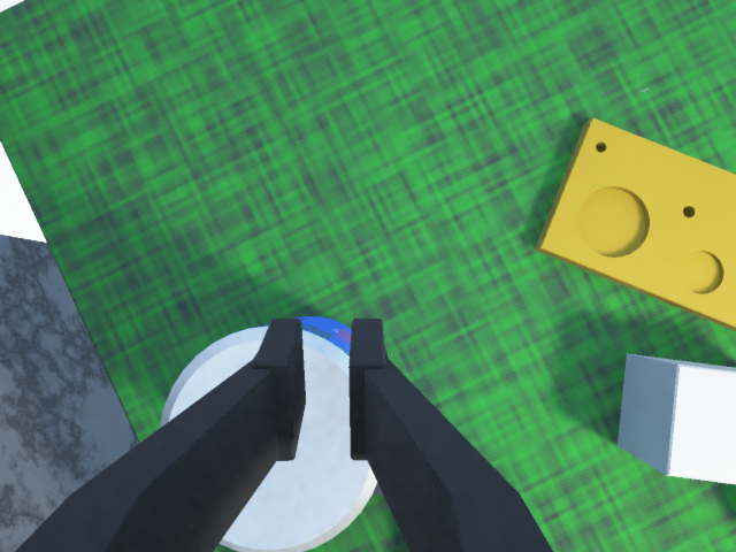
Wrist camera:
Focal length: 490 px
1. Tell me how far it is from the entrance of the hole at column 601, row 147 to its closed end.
Approx. 7 millimeters
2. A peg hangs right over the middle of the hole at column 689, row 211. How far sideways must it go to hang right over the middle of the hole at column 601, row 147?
Approx. 57 millimeters
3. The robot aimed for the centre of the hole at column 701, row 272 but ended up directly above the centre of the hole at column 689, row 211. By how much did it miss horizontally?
Approx. 32 millimeters
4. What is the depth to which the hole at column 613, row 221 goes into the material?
Approx. 4 millimeters
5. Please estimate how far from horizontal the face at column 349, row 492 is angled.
Approx. 0°
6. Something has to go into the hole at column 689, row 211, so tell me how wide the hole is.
Approx. 6 millimeters
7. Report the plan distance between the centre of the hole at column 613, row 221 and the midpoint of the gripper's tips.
Approx. 149 millimeters
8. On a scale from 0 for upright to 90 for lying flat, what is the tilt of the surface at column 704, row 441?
Approx. 90°
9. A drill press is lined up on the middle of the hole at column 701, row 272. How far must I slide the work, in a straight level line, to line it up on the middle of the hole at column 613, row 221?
Approx. 52 millimeters
